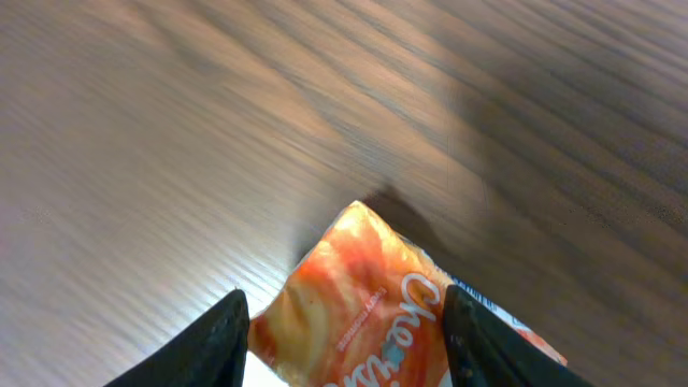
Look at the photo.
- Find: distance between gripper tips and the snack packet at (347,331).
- 7 millimeters
